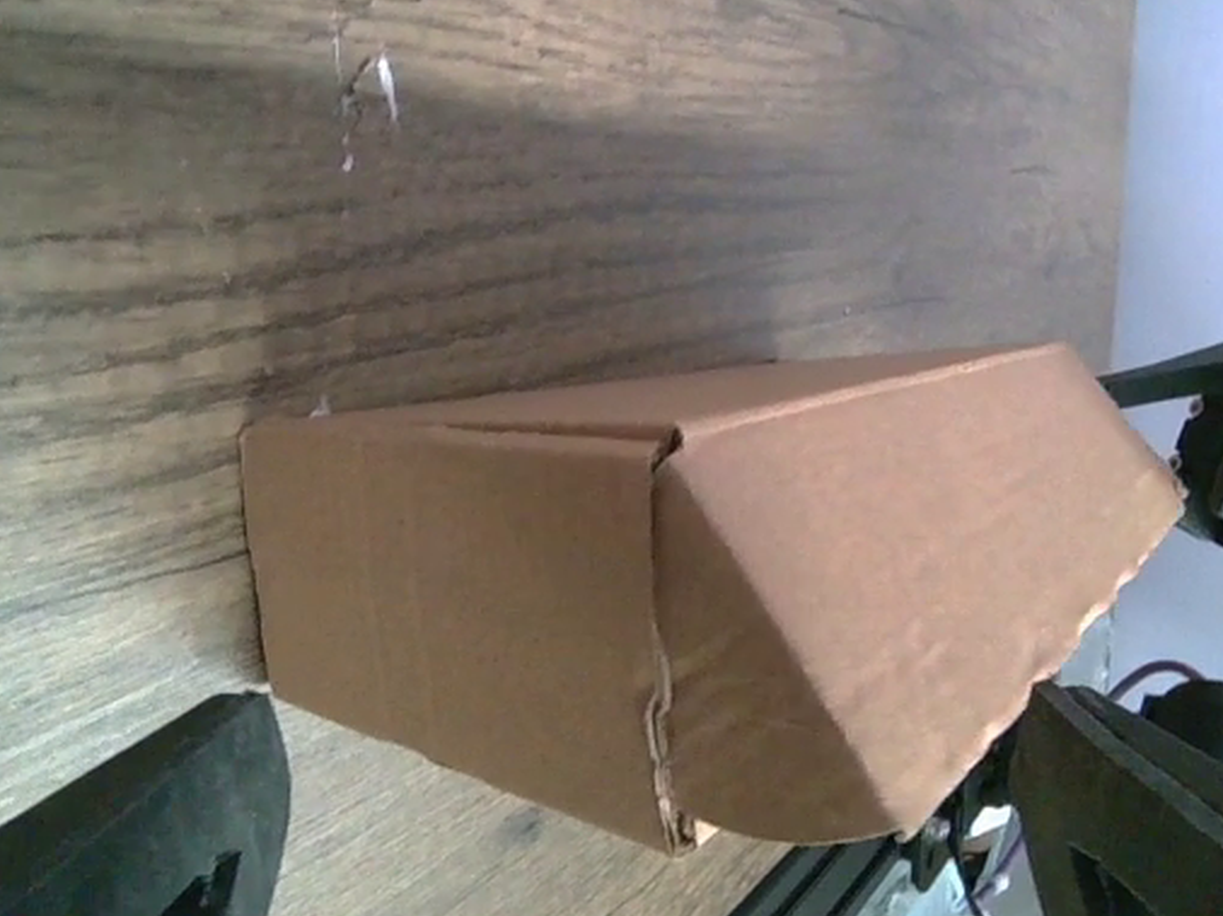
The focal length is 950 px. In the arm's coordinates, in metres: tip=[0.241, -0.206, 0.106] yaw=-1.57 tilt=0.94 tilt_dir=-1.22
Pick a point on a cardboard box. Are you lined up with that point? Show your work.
Cardboard box: at (757, 603)
Spot straight below the gripper: (170, 555)
Error right in the picture: about 0.017 m
Error up in the picture: about 0.010 m (measured in the arm's xy plane; from this camera angle, the point appears below the landing spot)
Picture right, in the arm's axes = (cos(yaw), sin(yaw)) = (cos(-1.57), sin(-1.57)) = (0.001, -1.000)
Picture up, in the arm's axes = (-sin(yaw), cos(yaw)) = (1.000, 0.001)
Move = error right * picture right + error up * picture up = 0.017 * (0.001, -1.000) + 0.010 * (1.000, 0.001) = (0.010, -0.017) m
Goal = tip + move = (0.241, -0.206) + (0.010, -0.017) = (0.251, -0.223) m
Distance to move = sqrt(0.010^2 + (-0.017)^2) = 0.01972 m
Lined up (within 0.02 m)? 0.01972 < 0.02, so yes
